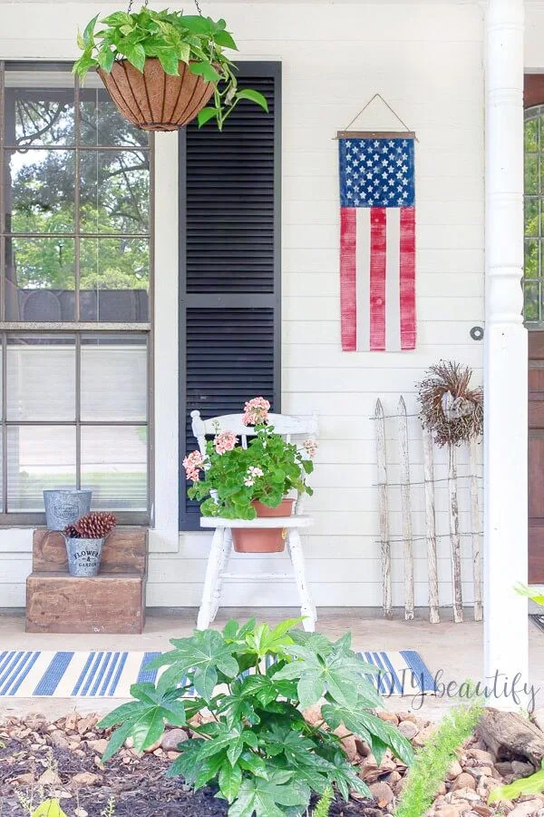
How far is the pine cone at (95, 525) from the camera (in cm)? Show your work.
Endpoints: (74, 524), (116, 524)
Real size ≈ 18.3 cm
Size in the image = 116 − 74 = 42 px
Focal length ≈ 910 px
Depth = focal length × real size / size in the image = 910 × 18.3 / 42 = 396.5 cm
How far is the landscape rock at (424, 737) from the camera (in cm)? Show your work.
Endpoints: (431, 724), (415, 748)
Real size ≈ 7.5 cm
Size in the image = √((431 − 415)² + (748 − 724)²) = 29 px
Depth = focal length × real size / size in the image = 910 × 7.5 / 29 = 235.3 cm
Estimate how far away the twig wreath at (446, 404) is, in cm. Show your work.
Endpoints: (449, 360), (449, 446)
Real size ≈ 38.6 cm
Size in the image = 446 − 360 = 86 px
Depth = focal length × real size / size in the image = 910 × 38.6 / 86 = 408.4 cm
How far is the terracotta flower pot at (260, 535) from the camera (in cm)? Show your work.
Endpoints: (232, 530), (285, 530)
Real size ≈ 22.2 cm
Size in the image = 285 − 232 = 53 px
Depth = focal length × real size / size in the image = 910 × 22.2 / 53 = 381.2 cm
